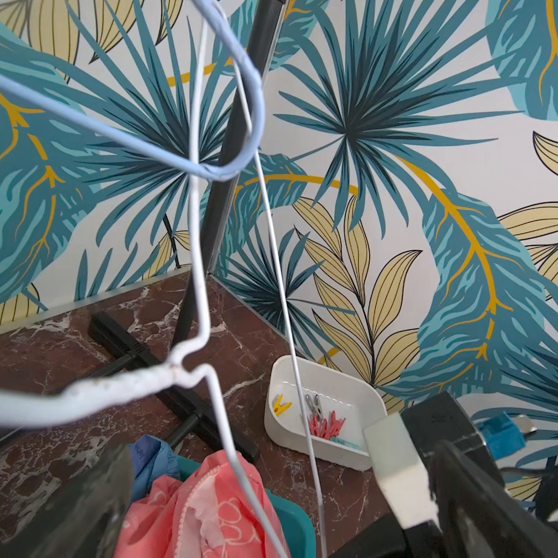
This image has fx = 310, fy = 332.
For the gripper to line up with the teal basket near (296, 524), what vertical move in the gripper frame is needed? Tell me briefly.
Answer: Around 33.1 centimetres down, I think.
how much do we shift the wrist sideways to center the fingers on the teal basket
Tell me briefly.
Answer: Roughly 1.8 centimetres to the right.
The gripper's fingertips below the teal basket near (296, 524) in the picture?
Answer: No.
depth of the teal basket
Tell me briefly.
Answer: Somewhere near 37.7 centimetres.
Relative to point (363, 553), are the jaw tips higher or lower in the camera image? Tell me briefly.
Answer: In the camera image, the jaw tips appear higher than point (363, 553).
